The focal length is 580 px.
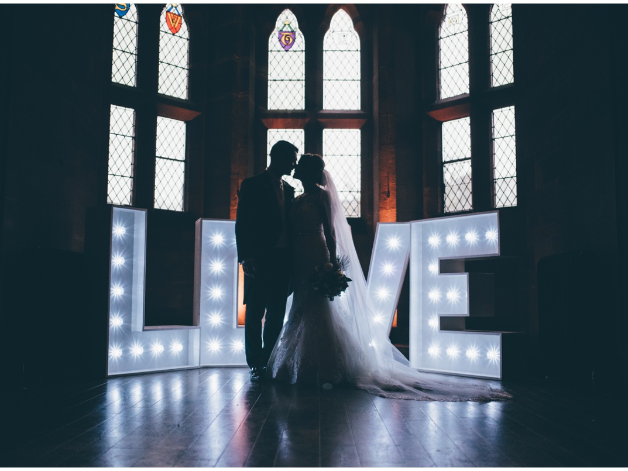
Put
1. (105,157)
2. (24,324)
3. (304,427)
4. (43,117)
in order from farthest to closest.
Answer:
1. (105,157)
2. (43,117)
3. (24,324)
4. (304,427)

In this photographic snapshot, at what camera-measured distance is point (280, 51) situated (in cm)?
910

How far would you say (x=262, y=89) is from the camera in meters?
8.93

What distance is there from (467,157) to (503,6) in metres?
2.23

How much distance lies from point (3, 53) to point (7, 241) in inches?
56.4

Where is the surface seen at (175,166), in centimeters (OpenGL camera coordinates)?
(-205, 102, -852)

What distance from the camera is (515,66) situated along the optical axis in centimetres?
612

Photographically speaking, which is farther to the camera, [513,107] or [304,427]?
[513,107]

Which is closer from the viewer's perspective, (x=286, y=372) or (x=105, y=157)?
(x=286, y=372)

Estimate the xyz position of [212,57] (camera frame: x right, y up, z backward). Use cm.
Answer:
(-154, 271, -875)

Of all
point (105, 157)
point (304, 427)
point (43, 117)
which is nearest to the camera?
point (304, 427)

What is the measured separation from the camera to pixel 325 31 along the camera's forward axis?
9.16m

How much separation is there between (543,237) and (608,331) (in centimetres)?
148

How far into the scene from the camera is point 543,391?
4198 mm

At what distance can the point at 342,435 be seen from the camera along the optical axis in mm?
2634

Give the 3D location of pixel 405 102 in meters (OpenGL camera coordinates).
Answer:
(1.38, 2.00, -8.62)

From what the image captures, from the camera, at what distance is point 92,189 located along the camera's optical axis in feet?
20.2

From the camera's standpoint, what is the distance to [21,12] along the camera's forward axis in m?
4.67

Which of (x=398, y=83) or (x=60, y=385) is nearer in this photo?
(x=60, y=385)

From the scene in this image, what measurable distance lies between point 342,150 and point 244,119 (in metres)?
1.60

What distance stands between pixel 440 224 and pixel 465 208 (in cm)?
317

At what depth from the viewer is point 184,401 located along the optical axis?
140 inches

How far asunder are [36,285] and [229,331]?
6.00 ft
